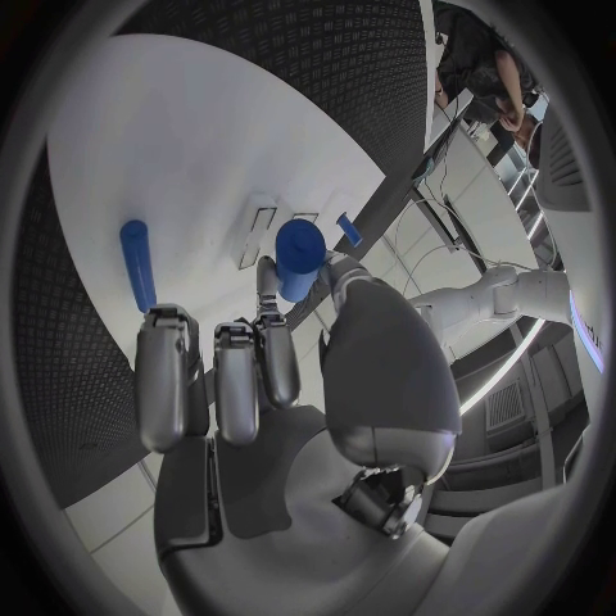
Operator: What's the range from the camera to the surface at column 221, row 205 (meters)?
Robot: 0.097
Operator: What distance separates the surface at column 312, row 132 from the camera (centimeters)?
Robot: 10.3
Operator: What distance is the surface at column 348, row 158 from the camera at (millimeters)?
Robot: 157
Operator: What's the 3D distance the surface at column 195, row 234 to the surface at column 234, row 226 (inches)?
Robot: 1.2
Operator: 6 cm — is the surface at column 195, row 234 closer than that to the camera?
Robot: no
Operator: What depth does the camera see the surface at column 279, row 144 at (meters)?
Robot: 0.093
